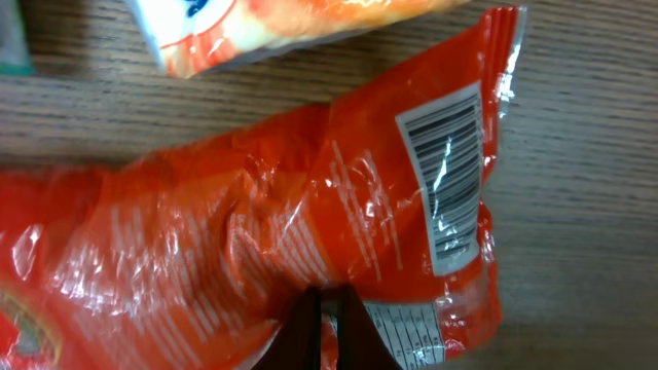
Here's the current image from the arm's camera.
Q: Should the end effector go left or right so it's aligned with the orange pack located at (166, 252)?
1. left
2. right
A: 1
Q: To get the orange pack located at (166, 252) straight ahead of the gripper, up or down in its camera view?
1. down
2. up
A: 2
